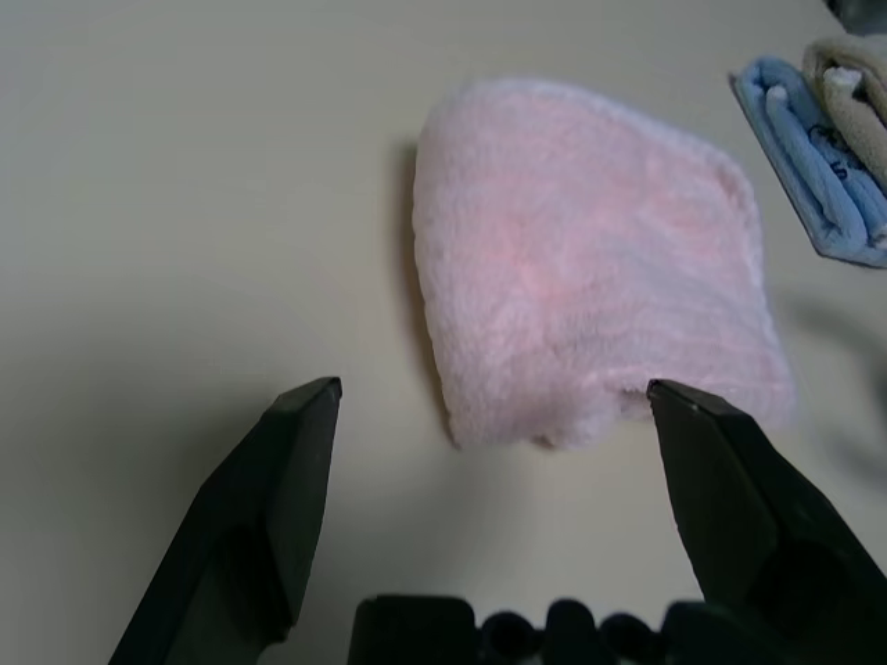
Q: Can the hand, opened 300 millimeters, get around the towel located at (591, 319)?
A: yes
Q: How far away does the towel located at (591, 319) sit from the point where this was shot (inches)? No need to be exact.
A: 7 inches
